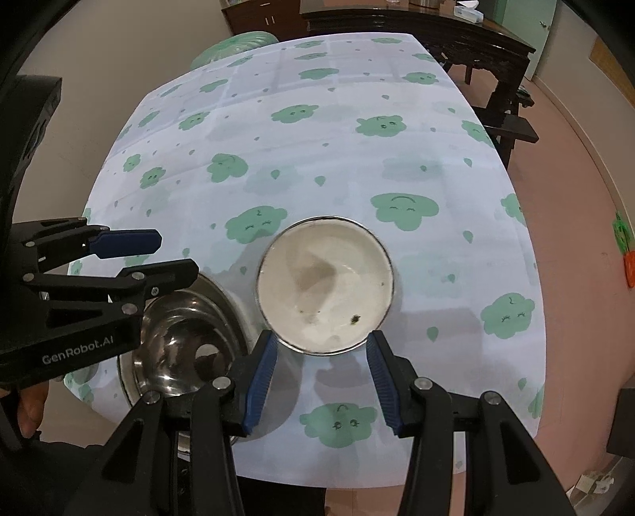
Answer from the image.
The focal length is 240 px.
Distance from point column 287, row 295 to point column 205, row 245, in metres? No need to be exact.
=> Best guess: 0.12 metres.
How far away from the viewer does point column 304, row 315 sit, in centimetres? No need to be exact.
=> Roughly 22 centimetres from the viewpoint.
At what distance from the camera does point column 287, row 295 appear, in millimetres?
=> I'd estimate 225 millimetres.
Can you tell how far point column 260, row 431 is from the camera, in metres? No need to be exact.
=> Roughly 0.19 metres from the viewpoint.
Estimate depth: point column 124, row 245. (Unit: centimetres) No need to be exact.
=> Estimated at 13 centimetres.
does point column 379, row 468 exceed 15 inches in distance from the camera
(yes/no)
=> no
